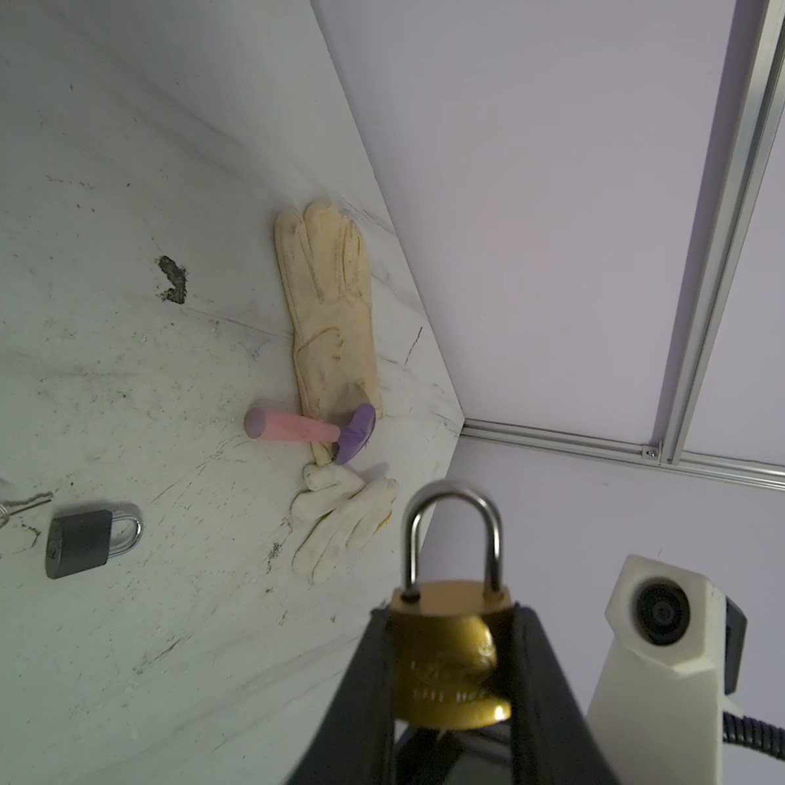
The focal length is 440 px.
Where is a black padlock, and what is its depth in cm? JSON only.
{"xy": [80, 535], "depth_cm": 26.4}
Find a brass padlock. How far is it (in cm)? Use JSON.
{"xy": [451, 617], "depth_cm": 8.5}
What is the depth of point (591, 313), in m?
0.615
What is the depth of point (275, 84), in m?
0.377
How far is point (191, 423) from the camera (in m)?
0.336
